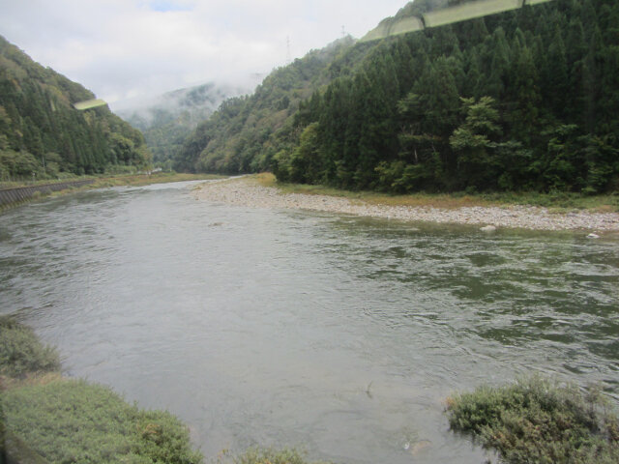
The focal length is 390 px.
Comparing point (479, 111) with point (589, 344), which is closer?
point (589, 344)

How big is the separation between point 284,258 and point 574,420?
12.2m

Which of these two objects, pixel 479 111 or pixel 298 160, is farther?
pixel 298 160

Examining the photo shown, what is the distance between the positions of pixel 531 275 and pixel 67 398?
12.3 m

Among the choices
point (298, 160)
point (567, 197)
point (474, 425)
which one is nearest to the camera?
point (474, 425)

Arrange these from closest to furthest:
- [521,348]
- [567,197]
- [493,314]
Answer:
[521,348]
[493,314]
[567,197]

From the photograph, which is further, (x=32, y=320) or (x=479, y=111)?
(x=479, y=111)

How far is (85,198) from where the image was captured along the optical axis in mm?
46562

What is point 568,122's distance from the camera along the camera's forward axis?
24688 millimetres

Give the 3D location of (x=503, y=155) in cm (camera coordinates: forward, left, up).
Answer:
(2578, -1268, 503)

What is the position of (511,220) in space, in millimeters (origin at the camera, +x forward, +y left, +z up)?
(20844, -10664, 588)

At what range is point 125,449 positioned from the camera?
13.9 feet

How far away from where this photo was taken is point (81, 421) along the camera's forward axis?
180 inches

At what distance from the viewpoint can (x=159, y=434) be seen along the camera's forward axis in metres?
4.81

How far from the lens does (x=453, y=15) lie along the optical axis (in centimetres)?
3122

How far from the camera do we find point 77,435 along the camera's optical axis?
13.7ft

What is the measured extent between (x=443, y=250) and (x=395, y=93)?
21632 millimetres

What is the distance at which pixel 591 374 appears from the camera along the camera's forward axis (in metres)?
6.44

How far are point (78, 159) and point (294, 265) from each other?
77.2 metres

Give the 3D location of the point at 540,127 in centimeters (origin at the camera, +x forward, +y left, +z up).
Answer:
(2534, -1483, 675)

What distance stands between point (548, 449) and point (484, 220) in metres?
18.8

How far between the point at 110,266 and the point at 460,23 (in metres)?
42.5

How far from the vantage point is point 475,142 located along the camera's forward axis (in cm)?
2639
